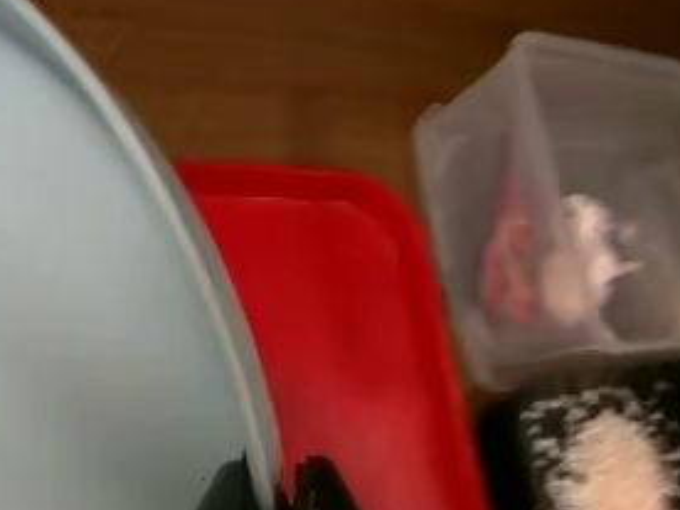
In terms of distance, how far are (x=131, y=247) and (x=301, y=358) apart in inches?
13.09

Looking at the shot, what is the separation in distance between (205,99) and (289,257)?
0.101m

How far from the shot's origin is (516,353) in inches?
18.26

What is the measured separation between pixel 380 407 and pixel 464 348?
0.072 meters

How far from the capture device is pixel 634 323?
576mm

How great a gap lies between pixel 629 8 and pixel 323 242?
448mm

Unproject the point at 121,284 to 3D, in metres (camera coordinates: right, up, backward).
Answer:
(-0.026, -0.003, -0.093)

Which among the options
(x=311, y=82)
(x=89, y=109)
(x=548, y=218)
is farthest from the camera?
(x=311, y=82)

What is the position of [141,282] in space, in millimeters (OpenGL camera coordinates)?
(-23, -3, -92)

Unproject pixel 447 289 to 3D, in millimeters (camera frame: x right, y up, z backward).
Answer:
(63, -20, -486)

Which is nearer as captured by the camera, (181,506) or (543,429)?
(181,506)

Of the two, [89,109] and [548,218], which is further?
[548,218]

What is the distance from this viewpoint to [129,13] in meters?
0.432

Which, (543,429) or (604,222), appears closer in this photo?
(543,429)

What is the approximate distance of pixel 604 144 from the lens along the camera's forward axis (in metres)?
0.623

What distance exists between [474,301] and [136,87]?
0.234 metres

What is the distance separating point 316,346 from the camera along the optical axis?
427 mm

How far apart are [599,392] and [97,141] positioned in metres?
0.500

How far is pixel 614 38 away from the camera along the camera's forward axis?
0.699 meters

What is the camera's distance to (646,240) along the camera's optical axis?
2.024 ft

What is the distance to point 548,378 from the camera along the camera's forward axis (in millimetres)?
491

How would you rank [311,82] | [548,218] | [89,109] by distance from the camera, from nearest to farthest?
[89,109] → [548,218] → [311,82]

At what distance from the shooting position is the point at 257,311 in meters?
0.414
